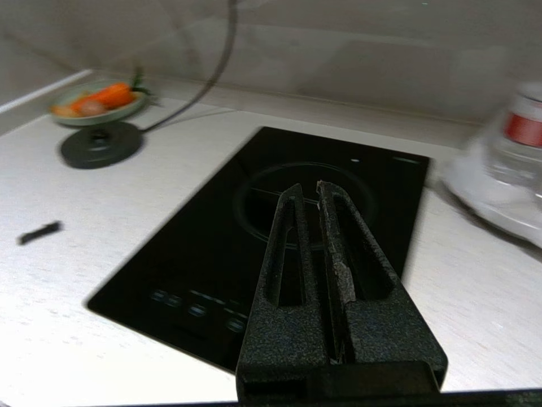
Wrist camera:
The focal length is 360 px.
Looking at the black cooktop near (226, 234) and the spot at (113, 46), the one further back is the spot at (113, 46).
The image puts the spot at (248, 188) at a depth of 21.1 inches.
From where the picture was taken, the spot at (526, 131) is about 17.1 inches away.
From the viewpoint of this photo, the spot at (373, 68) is 23.6 inches away.
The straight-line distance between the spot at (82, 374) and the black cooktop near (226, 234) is 8.2 inches.
